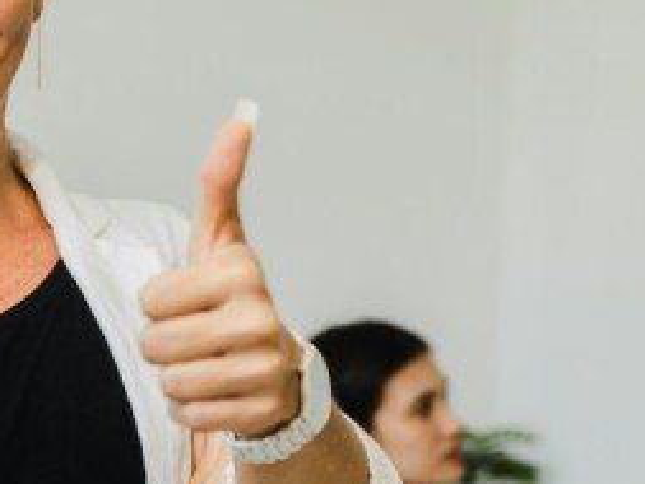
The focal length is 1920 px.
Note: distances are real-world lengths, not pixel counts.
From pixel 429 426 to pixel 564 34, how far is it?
2.14 m

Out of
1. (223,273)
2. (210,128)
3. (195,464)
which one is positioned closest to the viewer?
(223,273)

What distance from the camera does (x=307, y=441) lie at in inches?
43.6

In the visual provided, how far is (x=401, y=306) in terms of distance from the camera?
5.14 metres

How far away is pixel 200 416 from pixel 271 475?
0.46ft

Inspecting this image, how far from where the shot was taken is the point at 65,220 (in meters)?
1.41

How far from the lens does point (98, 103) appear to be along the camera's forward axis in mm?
4546

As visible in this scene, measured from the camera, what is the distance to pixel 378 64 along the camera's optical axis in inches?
200

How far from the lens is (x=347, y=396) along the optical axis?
10.8 feet

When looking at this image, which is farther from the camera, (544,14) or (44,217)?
(544,14)

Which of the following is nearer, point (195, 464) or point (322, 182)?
point (195, 464)

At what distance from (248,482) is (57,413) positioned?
0.20 m

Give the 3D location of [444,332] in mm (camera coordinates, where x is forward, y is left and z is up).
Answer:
(5225, -330, -245)

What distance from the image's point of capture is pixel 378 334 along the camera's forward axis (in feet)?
10.9

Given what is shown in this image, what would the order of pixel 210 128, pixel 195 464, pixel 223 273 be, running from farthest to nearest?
pixel 210 128 → pixel 195 464 → pixel 223 273

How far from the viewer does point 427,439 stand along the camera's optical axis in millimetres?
3234

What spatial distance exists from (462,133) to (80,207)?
3.86 metres

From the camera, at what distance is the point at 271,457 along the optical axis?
3.60 ft

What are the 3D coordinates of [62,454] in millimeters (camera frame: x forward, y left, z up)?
(1284, 175, -143)

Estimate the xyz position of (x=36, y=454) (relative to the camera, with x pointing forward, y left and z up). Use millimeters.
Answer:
(1274, 191, -142)

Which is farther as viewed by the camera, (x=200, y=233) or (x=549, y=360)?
(x=549, y=360)

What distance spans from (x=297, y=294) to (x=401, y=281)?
1.18ft

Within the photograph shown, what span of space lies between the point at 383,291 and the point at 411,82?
22.1 inches
